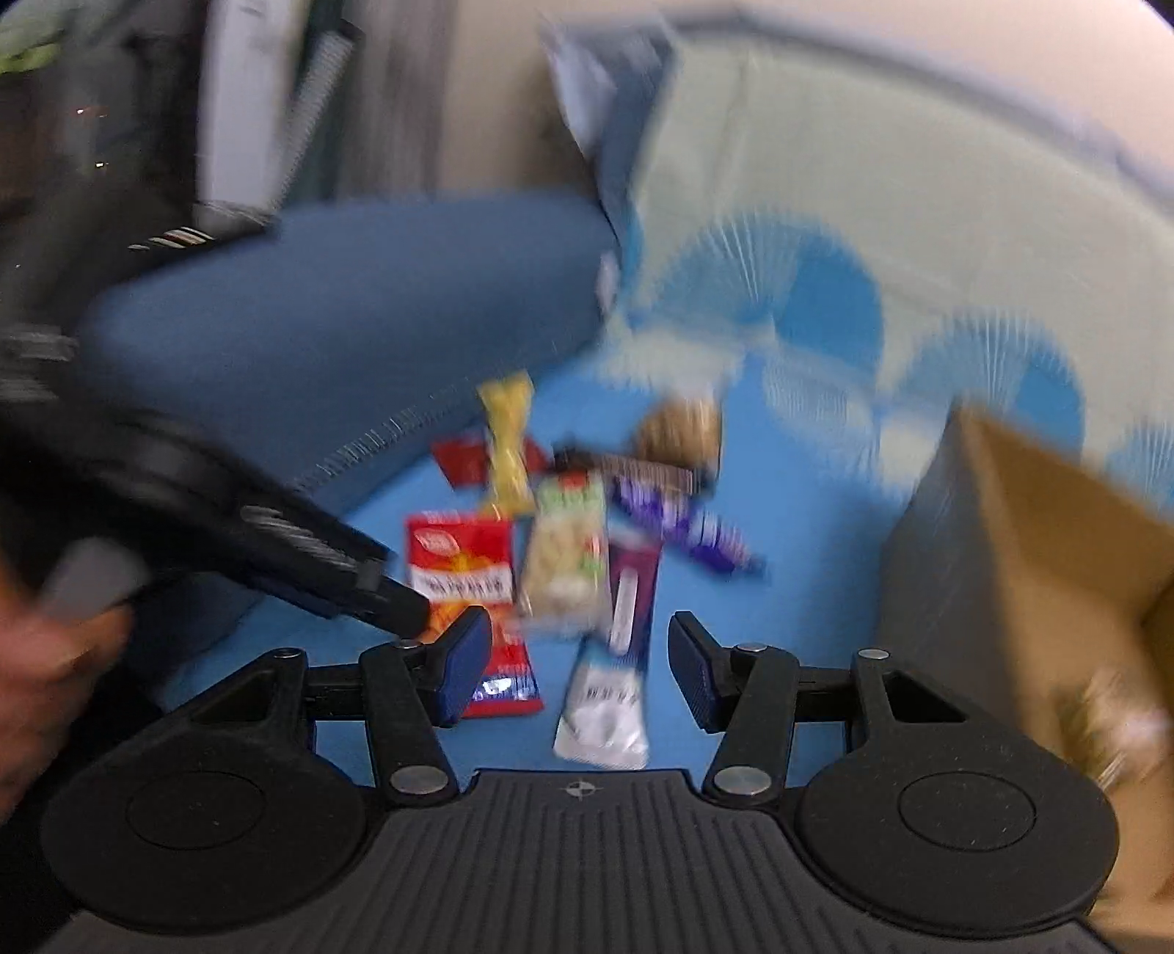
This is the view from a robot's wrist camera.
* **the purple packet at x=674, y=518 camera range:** 0.344 meters
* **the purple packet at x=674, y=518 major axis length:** 0.113 meters
